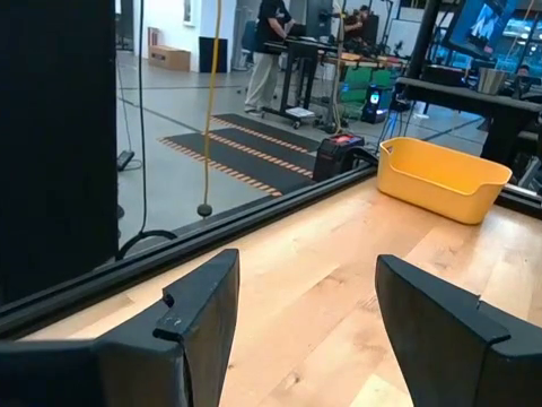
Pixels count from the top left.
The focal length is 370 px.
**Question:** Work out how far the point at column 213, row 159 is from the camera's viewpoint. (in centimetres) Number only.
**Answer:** 316

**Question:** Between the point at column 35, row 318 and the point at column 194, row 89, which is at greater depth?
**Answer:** point at column 194, row 89

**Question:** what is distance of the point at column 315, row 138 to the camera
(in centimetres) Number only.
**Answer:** 430

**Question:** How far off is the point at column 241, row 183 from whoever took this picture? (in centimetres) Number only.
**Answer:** 278

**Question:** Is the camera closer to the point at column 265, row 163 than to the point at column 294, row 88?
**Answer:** yes

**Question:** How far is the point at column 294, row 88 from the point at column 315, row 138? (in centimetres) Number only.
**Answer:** 83

